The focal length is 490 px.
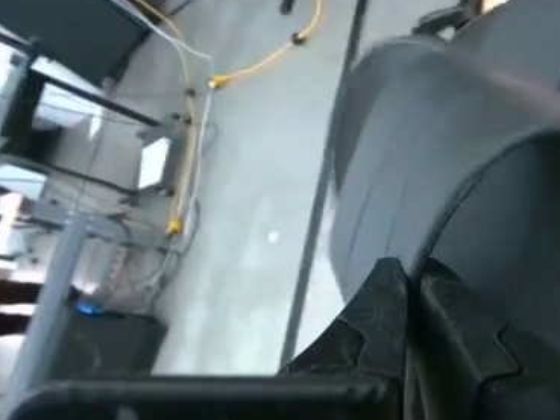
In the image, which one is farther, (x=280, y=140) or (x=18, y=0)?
(x=18, y=0)

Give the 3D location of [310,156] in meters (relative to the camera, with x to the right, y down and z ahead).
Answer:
(0.138, -0.233, 2.158)

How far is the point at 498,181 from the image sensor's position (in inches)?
5.06

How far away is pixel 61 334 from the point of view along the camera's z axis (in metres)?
2.442

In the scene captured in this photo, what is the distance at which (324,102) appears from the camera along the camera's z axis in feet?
7.216

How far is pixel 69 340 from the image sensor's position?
2.458 metres

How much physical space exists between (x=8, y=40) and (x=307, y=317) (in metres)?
2.069

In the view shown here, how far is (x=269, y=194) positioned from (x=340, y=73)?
0.643 meters

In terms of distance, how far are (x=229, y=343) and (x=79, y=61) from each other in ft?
9.518

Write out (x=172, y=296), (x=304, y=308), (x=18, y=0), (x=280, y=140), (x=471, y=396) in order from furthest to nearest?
(x=18, y=0), (x=172, y=296), (x=280, y=140), (x=304, y=308), (x=471, y=396)

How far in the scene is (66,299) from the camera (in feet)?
8.561

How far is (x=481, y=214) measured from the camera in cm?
13.0

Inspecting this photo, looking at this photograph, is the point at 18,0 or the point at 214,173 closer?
the point at 214,173

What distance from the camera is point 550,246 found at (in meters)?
0.125

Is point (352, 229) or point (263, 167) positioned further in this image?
point (263, 167)

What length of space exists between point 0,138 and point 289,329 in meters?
1.750

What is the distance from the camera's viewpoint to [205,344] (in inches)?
92.83

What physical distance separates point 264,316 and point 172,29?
2973 millimetres

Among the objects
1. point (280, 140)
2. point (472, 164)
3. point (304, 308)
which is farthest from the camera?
point (280, 140)

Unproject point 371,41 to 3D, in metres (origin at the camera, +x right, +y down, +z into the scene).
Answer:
(0.392, -0.728, 2.067)

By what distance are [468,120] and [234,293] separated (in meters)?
2.247

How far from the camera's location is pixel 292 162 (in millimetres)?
2254

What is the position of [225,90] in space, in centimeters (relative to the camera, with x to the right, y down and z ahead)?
(-31.8, -72.5, 304.4)
